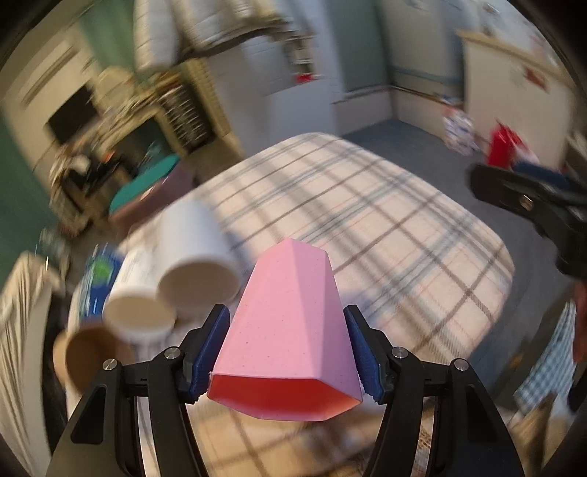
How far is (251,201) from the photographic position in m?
0.278

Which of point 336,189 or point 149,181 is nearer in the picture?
point 336,189

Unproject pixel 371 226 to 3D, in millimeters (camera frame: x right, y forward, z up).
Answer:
(82, 202, 24)

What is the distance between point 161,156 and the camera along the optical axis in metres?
1.553

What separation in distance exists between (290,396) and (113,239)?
198.1 centimetres

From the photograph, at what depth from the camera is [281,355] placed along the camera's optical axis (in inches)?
2.74

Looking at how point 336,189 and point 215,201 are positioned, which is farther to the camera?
point 215,201

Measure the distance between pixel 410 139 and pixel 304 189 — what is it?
4.445 feet

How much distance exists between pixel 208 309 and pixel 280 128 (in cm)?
117.4

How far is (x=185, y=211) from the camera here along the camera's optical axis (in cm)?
19.5

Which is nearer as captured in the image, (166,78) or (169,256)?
(169,256)

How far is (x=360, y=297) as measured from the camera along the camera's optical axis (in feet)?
0.542

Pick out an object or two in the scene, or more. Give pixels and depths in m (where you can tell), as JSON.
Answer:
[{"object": "plaid tablecloth", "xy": [367, 206], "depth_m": 0.219}, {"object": "printed white cup", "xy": [141, 305], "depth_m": 0.162}, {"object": "brown cup", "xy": [88, 352]}, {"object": "pink faceted cup", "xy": [290, 323], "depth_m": 0.082}]

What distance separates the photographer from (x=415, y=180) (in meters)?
0.222

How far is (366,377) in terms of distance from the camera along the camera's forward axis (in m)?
0.071

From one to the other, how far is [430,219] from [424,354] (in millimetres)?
128

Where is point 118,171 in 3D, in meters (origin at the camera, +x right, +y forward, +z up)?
(-1.204, 1.231, 0.580)

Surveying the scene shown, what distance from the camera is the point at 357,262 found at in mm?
184
